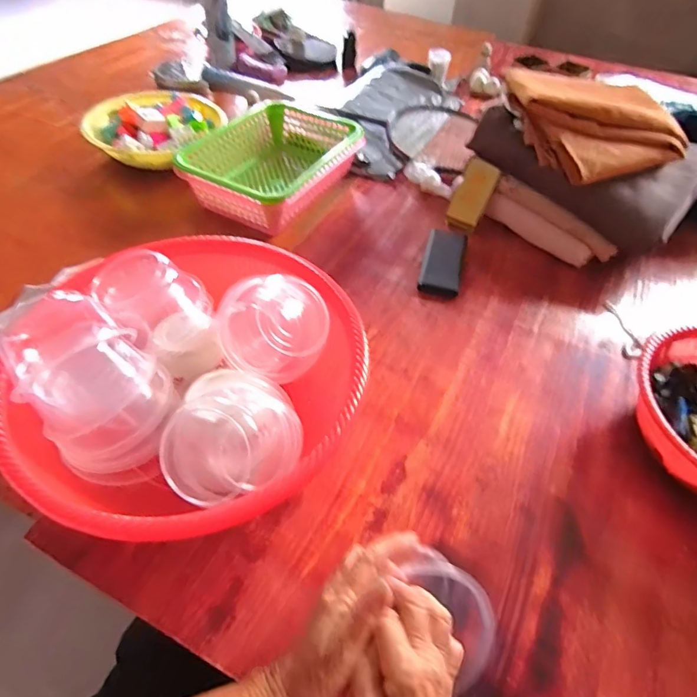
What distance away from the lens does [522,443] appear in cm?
54.1

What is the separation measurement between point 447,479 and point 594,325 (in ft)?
1.141

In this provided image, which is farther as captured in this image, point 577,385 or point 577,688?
point 577,385

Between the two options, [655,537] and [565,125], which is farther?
[565,125]

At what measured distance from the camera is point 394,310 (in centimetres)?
66.5

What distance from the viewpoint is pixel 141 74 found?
1168 mm

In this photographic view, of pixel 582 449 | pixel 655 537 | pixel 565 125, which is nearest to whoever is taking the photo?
pixel 655 537

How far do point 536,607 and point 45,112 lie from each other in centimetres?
125.9

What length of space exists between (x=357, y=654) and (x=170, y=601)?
0.201 meters

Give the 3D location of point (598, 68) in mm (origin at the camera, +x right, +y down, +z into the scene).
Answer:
(715, -801, 1305)

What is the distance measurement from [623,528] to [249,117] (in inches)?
34.00

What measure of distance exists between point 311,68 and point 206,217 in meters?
0.666

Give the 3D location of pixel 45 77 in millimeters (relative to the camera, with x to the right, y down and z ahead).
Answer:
(-733, -656, 1104)

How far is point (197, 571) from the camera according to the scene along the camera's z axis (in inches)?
17.17

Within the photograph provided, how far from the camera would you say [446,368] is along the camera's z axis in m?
0.602

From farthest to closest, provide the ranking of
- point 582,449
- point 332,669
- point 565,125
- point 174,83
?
point 174,83 → point 565,125 → point 582,449 → point 332,669

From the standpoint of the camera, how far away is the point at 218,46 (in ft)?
3.663

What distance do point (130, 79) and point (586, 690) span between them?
144.2 cm

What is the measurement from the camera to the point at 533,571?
0.450m

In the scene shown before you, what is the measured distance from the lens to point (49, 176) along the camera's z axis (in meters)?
0.847

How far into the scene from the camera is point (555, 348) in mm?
638

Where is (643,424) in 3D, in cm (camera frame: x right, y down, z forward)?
(34.3, 8.9, 53.1)
